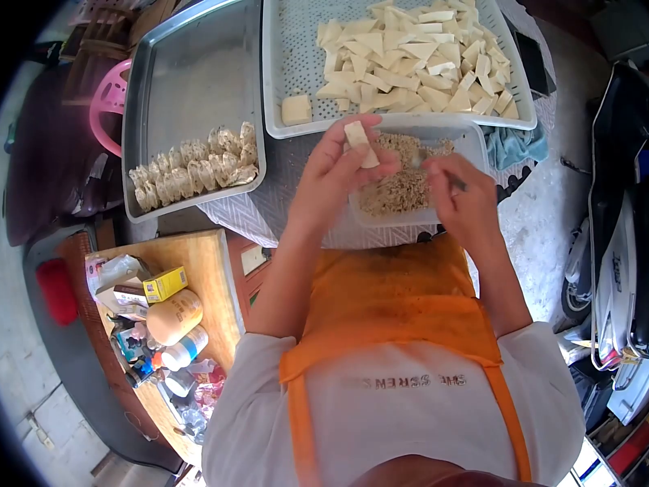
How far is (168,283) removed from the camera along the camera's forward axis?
0.521 metres

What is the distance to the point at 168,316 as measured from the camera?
1.603 feet

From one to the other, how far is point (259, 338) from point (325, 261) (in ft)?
0.619

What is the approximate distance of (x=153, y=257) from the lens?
1.958 feet

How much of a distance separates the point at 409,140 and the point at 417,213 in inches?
4.64

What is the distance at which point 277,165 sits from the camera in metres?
0.395

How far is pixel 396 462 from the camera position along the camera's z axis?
11.6 cm

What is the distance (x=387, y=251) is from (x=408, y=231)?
5.4 cm

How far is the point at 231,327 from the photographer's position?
62.3 cm

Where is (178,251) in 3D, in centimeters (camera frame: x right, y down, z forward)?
(-40.4, 1.6, 60.0)

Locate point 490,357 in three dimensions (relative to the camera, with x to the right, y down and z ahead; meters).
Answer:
(0.162, 0.112, 0.187)

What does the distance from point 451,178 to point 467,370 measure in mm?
198

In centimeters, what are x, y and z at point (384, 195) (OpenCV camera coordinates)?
(8.7, -7.1, 35.4)

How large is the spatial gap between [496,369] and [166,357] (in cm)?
67.0

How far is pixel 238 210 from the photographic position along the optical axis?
1.366ft

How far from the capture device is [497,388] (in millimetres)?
156

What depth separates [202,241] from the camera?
58.7cm

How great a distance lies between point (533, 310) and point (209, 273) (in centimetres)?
171.8
